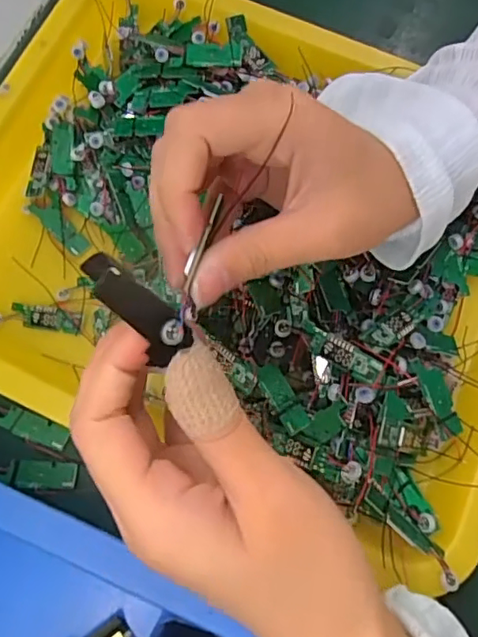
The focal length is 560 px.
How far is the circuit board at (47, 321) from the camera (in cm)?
30.6
